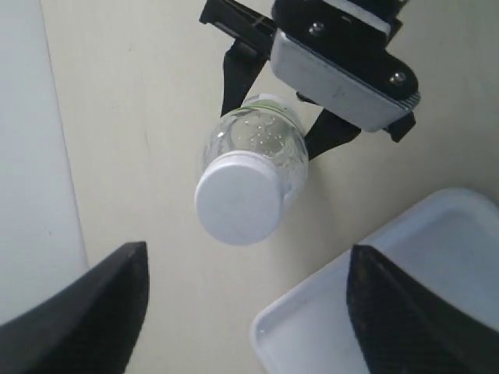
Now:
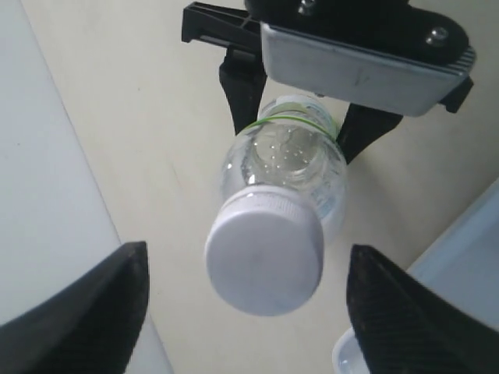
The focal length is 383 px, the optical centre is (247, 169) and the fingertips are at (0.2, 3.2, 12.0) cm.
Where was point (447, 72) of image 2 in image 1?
[398, 105]
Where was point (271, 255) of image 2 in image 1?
[248, 199]
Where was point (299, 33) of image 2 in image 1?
[305, 47]
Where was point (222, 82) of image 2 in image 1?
[225, 65]
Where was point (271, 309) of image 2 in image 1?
[240, 240]
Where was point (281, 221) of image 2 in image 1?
[261, 177]
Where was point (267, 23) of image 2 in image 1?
[284, 32]
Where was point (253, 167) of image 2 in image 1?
[240, 139]
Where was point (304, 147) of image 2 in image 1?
[282, 134]
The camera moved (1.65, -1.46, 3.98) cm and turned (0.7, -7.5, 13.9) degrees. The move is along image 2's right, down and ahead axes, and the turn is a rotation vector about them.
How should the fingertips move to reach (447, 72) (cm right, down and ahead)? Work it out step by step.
Same point in image 1: (398, 105)
Lens distortion: small, but the shift is too small to rely on once the turn is undone
Depth ~ 11.6 cm
Right of the camera = (x - centre x) * depth / focal length = (447 - 247) * 11.6 / 383 = 6.1 cm
Down from the camera = (y - centre y) * depth / focal length = (72 - 169) * 11.6 / 383 = -2.9 cm
From the fingertips = (right, down, depth) - fingertips = (6.1, -2.9, 11.6) - (0.2, 3.2, 12.0) = (5.9, -6.1, -0.4) cm
Is that point where the fingertips would close? no
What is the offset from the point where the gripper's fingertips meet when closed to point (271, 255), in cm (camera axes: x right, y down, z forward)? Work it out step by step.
Same point in image 1: (248, 199)
Lens distortion: small
Corrected for the turn = (248, 199) rotated by (-0.7, 7.5, -13.9) degrees = (306, 197)
Parallax in y = 197 - 255 = -58 px
Pixels from centre = 197 - 169 = 28 px
Depth = (focal length * move down - pixels from centre * move ahead) / parallax = (383 * (-1.46) - 28 * 3.98) / (-58) = (-559.18 - 111.44) / (-58) = -670.62 / (-58) = 11.6 cm
Right of the camera = (x - centre x) * depth / focal length = (271 - 247) * 11.6 / 383 = 0.7 cm
Down from the camera = (y - centre y) * depth / focal length = (255 - 169) * 11.6 / 383 = 2.6 cm
From the fingertips = (right, down, depth) - fingertips = (0.7, 2.6, 11.6) - (0.2, 3.2, 12.0) = (0.5, -0.6, -0.4) cm
Is that point where the fingertips would close? yes
